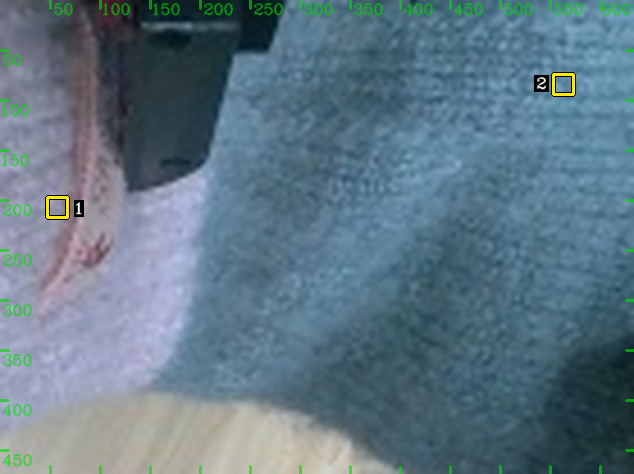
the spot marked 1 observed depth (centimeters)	9
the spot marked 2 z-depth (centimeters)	11
